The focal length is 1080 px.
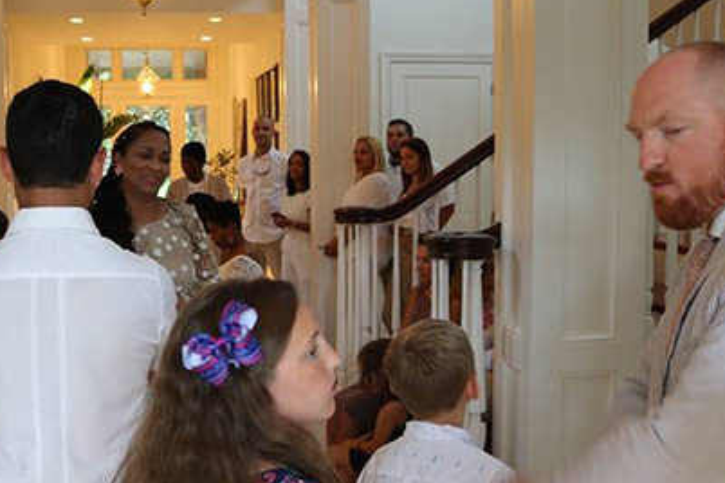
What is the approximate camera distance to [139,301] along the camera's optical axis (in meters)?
1.74

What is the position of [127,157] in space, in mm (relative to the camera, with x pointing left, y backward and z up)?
(677, -3058, 242)

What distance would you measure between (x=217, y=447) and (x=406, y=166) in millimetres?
4839

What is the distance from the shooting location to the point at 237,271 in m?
4.05

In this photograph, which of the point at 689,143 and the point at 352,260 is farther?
the point at 352,260

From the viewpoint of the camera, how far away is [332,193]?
728cm

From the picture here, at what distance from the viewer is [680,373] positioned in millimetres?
1576

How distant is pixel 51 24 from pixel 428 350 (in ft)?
37.2

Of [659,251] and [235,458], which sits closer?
[235,458]

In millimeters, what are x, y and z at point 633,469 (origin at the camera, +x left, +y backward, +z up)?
(-370, -1502, -312)

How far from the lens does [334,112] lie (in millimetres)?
7232

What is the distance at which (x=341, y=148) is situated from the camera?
725 cm

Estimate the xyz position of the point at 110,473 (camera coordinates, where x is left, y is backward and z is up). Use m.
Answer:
(0.42, -1.75, -0.38)

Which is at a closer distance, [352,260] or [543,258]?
[543,258]

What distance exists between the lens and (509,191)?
351 centimetres

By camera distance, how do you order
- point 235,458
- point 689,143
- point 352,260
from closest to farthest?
point 235,458 < point 689,143 < point 352,260

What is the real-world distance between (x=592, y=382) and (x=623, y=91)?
90 cm

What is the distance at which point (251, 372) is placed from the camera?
4.95ft

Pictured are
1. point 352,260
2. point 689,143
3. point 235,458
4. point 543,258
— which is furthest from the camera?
point 352,260

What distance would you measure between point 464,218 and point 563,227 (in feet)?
19.3

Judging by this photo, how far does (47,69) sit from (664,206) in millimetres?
16643

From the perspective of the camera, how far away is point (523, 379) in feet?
11.0

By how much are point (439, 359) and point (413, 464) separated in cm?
23
